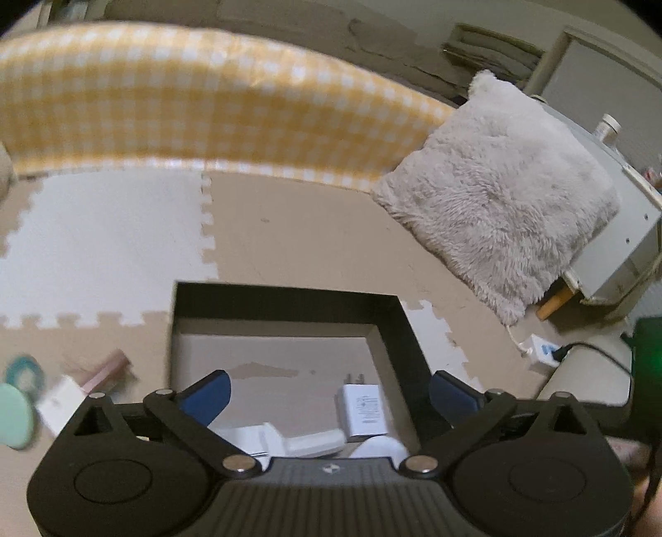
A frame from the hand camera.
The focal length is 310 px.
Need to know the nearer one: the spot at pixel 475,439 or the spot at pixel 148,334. The spot at pixel 475,439
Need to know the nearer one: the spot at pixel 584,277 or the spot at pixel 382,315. The spot at pixel 382,315
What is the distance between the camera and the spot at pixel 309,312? 27.3 centimetres
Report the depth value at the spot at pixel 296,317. 27.4 centimetres
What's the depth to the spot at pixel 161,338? 24.4 centimetres
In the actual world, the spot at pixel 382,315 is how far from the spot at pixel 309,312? 7.4 centimetres
